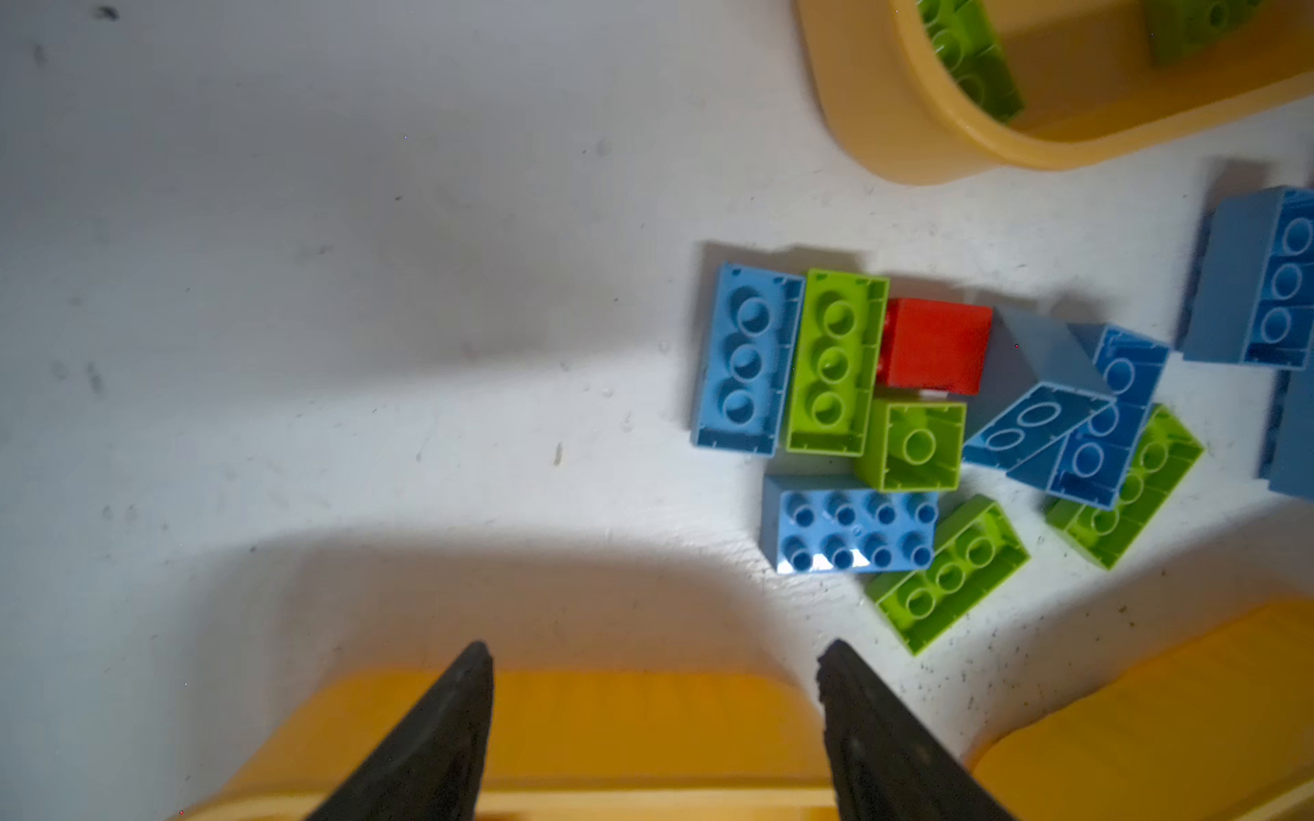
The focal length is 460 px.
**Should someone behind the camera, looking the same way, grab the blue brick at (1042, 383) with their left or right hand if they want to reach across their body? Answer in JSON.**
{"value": "left"}

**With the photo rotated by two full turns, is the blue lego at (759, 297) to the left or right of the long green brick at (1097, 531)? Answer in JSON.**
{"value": "left"}

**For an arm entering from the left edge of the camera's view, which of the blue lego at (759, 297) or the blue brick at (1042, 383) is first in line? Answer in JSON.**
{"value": "the blue lego"}

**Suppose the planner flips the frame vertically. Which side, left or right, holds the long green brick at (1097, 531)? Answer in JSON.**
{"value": "right"}

